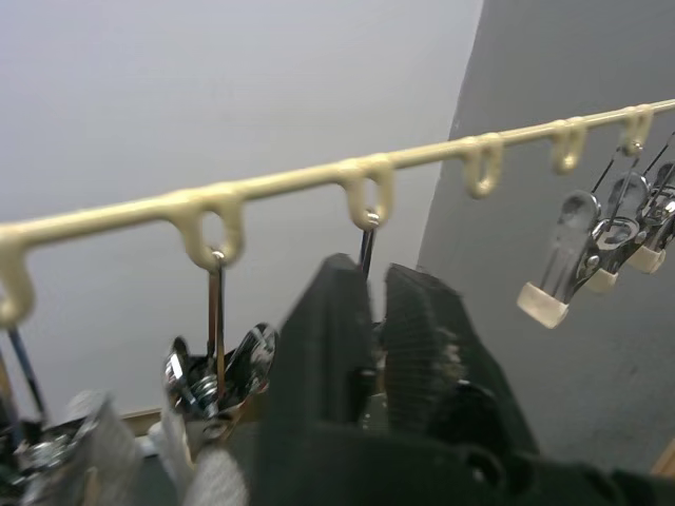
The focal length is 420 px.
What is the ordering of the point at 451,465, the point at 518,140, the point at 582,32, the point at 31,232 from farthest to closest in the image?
1. the point at 582,32
2. the point at 518,140
3. the point at 31,232
4. the point at 451,465

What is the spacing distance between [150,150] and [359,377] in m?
0.757

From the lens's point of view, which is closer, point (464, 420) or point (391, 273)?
point (464, 420)

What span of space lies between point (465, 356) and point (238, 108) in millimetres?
759

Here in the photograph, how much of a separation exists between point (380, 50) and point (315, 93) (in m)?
0.154

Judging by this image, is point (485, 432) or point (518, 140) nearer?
point (485, 432)

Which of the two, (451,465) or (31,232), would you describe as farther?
(31,232)

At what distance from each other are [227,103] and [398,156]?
27.75 inches

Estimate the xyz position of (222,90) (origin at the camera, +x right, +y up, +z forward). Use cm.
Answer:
(-20.0, 28.6, 72.6)

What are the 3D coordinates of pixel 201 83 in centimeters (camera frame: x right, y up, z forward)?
(-23.0, 29.1, 70.9)

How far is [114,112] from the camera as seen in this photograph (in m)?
0.678

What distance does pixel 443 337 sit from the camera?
0.074 meters

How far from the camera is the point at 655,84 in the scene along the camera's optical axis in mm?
576

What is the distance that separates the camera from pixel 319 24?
73.8 centimetres

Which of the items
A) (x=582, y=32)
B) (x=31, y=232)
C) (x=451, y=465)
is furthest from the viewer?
(x=582, y=32)

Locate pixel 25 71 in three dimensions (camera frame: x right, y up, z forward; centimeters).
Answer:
(-46.4, 27.3, 61.6)

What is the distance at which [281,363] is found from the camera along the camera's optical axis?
78 mm

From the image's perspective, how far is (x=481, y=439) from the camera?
0.070 m

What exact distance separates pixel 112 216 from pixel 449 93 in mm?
943

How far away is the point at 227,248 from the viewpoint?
101 millimetres

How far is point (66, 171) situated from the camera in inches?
27.04

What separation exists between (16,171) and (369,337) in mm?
795

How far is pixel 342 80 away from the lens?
0.798 meters
